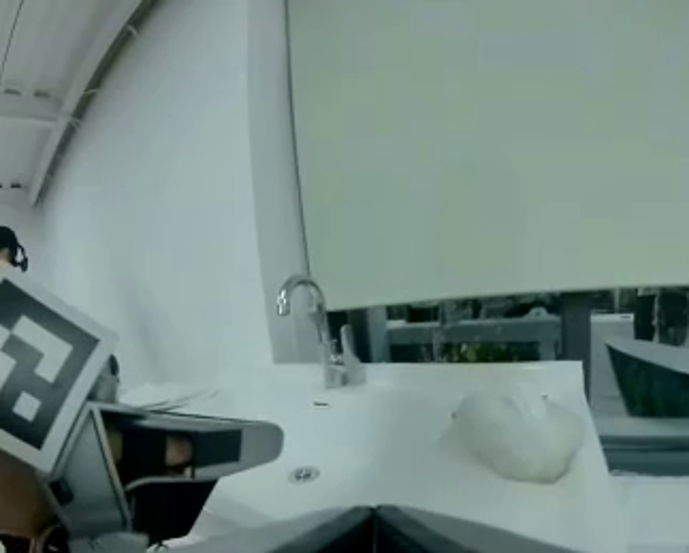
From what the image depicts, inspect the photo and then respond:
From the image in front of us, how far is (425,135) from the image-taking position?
87.0 cm

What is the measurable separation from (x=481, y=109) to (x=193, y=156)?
97.1cm

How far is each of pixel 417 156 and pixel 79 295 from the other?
2389mm

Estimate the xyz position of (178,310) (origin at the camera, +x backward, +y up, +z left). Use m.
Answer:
(-1.210, -0.116, 0.654)

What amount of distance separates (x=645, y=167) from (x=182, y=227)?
4.701 feet

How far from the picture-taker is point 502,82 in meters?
0.757

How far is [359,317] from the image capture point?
1.016 meters

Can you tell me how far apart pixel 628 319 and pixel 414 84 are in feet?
3.069

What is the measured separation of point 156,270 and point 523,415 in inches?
56.07

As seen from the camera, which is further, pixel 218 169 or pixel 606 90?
pixel 218 169

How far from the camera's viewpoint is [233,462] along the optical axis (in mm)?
156

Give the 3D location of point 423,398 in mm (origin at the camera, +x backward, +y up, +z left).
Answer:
(-500, -201, -131)

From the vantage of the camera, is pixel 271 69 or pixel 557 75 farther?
pixel 271 69

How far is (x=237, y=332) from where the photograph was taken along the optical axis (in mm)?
1009

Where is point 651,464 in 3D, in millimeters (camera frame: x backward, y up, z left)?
(-545, -470, -827)

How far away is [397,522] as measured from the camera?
0.250 feet

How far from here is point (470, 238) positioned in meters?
0.806

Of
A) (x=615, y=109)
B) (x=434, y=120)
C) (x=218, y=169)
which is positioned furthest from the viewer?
(x=218, y=169)

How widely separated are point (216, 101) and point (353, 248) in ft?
2.376

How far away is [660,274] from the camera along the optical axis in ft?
1.827

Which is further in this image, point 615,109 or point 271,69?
point 271,69

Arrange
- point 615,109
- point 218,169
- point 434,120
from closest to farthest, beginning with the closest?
point 615,109, point 434,120, point 218,169

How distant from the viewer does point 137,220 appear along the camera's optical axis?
141.0cm
